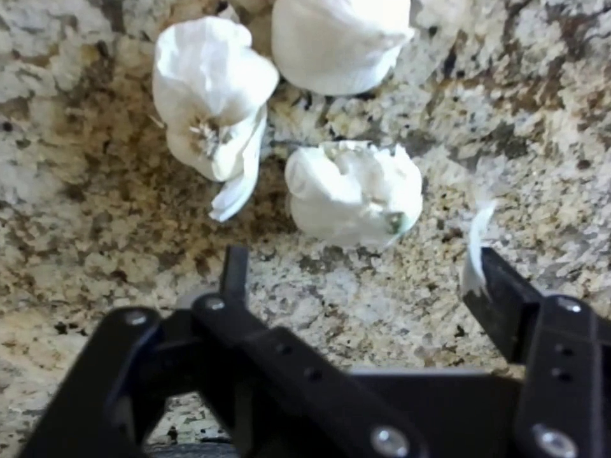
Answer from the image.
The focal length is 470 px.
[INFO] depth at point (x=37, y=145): 7.1 inches
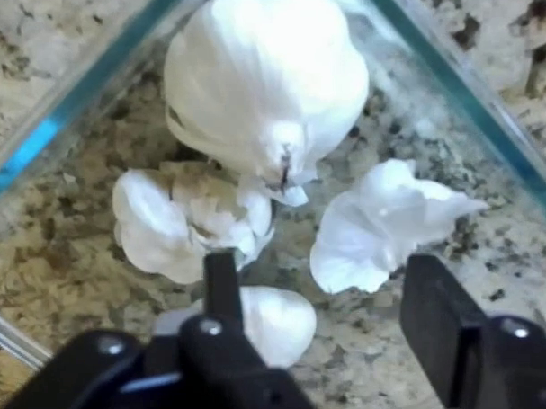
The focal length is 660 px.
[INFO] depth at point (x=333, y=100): 7.7 inches
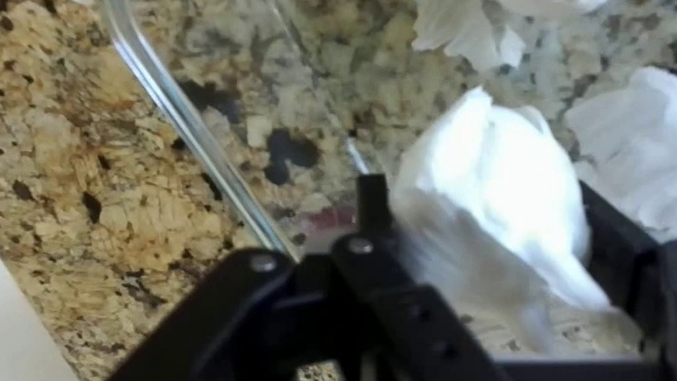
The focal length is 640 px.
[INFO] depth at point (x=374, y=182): 6.2 inches
